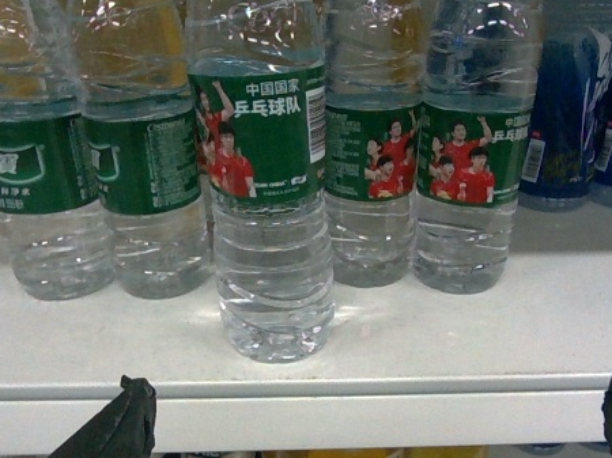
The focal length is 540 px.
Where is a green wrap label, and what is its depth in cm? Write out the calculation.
Position in the image: (36, 169)
Endpoints: (25, 121), (47, 213)
Size in the image = sqrt((47 - 25)^2 + (213 - 121)^2) = 95 px
Real size ≈ 5.3 cm
Depth = focal length * real size / size in the image = 540 * 5.3 / 95 = 30.1 cm
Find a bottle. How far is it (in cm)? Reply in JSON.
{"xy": [8, 45], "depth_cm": 27.6}
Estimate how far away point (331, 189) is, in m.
0.330
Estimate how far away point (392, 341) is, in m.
0.307
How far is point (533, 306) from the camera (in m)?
0.338
